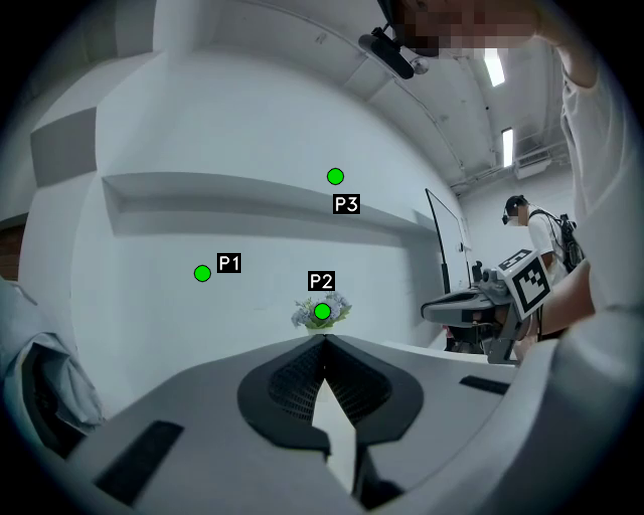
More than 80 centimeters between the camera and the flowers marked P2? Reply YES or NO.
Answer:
NO.
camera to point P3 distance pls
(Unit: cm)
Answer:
Close to 67.8 centimeters.
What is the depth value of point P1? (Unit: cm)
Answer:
Around 45.6 centimeters.
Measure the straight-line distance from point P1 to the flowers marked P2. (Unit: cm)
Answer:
Just about 44.0 centimeters.
